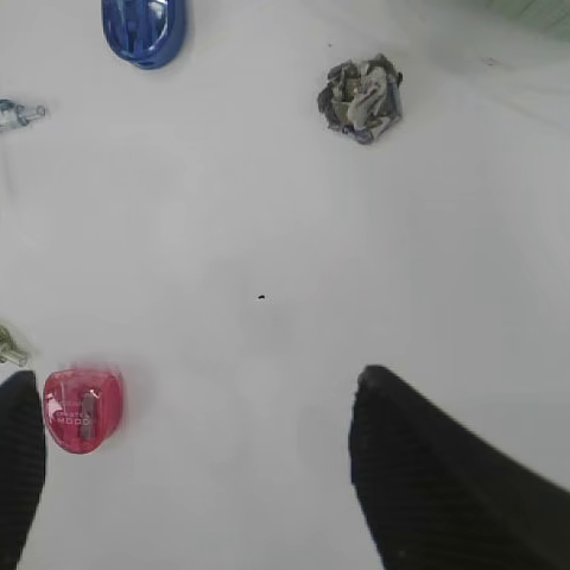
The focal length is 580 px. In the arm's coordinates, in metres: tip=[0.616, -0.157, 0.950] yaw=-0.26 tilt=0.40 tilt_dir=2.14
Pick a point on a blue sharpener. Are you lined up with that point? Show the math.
Blue sharpener: at (145, 30)
Spot straight below the gripper: (289, 264)
Offset right in the picture ≈ -0.066 m
Offset up in the picture ≈ 0.105 m
Picture right, in the arm's axes = (cos(yaw), sin(yaw)) = (cos(-0.26), sin(-0.26)) = (0.966, -0.257)
Picture up, in the arm's axes = (-sin(yaw), cos(yaw)) = (0.257, 0.966)
Move = offset right * picture right + offset up * picture up = -0.066 * (0.966, -0.257) + 0.105 * (0.257, 0.966) = (-0.037, 0.118) m
Goal = tip + move = (0.616, -0.157) + (-0.037, 0.118) = (0.579, -0.039) m
Distance to move = sqrt((-0.037)^2 + 0.118^2) = 0.124 m
Lined up (within 0.02 m)? 0.124 >= 0.02, so no
